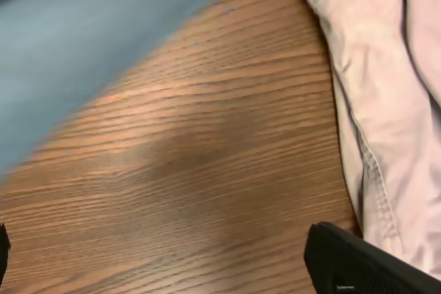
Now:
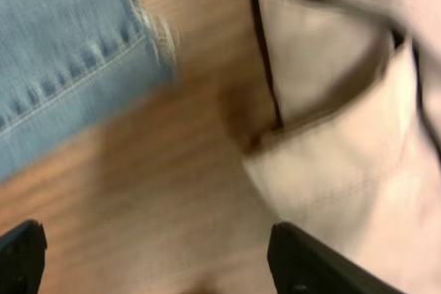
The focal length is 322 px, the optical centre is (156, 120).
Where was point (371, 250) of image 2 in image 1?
[363, 7]
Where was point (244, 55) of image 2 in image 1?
out of view
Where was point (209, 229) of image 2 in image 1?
[272, 33]
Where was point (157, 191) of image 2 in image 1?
[246, 6]
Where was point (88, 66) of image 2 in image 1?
out of view
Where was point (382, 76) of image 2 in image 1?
out of view
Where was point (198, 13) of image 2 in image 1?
out of view
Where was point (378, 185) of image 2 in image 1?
out of view
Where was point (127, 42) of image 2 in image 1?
out of view
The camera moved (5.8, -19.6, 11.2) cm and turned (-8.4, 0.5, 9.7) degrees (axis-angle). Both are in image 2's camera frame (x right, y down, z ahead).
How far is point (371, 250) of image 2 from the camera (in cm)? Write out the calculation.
Match in image 1: (363, 7)
Lens distortion: small
With the camera's turn undone = (363, 7) rotated by (8.4, -0.5, -9.7) degrees = (347, -85)
Parallax in y = -85 - 250 = -335 px
Pixels from centre = -85 - 120 = -205 px
Depth = (focal length * move down - pixels from centre * move ahead) / parallax = (322 * (-19.6) - (-205) * 11.2) / (-335) = (-6311.2 - (-2296)) / (-335) = -4015.2 / (-335) = 12.0 cm
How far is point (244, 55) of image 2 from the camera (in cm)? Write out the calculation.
Match in image 1: out of view, so can't triangulate
Depth ~ 15.2 cm
